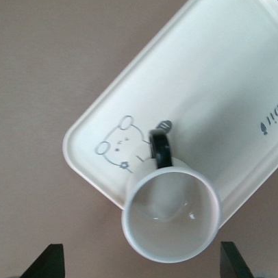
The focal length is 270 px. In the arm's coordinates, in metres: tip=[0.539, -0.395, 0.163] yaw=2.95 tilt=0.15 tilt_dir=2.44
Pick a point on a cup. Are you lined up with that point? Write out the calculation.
Cup: pixel (172, 218)
Going straight down, the gripper lands at: (134, 178)
Offset right in the image ≈ 0.046 m
Offset up in the image ≈ -0.054 m
Image right, in the arm's axes = (cos(yaw), sin(yaw)) = (cos(2.95), sin(2.95)) = (-0.982, 0.190)
Image up, in the arm's axes = (-sin(yaw), cos(yaw)) = (-0.190, -0.982)
Move = offset right × image right + offset up × image up = 0.046 × (-0.982, 0.190) + (-0.054) × (-0.190, -0.982) = (-0.035, 0.062) m
Goal = tip + move = (0.539, -0.395) + (-0.035, 0.062) = (0.504, -0.333) m
Length of the move = √((-0.035)² + 0.062²) = 0.071 m
Lined up (within 0.02 m)? 0.071 ≥ 0.02, so no
